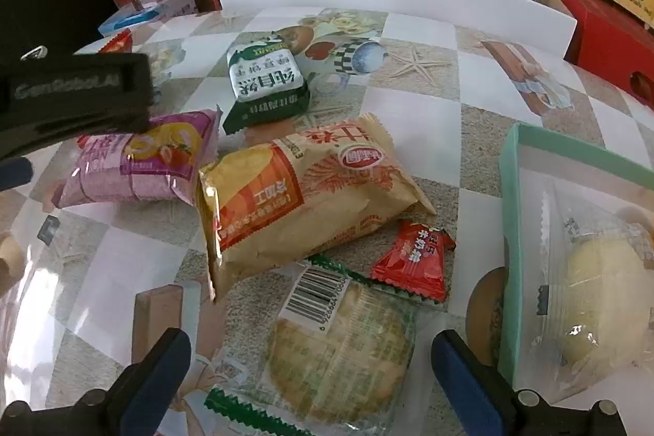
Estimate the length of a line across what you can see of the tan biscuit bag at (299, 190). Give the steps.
Real size: about 4.5 cm
Edges: (280, 138), (322, 250)
Apparent size = sqrt((322 - 280)^2 + (250 - 138)^2) = 120 px
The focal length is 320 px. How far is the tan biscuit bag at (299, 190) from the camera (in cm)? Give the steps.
Distance = focal length * real size / apparent size = 320 * 4.5 / 120 = 12.0 cm
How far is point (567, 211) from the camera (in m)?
0.130
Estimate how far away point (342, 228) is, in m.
0.119
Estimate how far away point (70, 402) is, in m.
0.120
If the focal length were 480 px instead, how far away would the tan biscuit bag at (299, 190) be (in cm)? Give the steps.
Distance = focal length * real size / apparent size = 480 * 4.5 / 120 = 18.0 cm
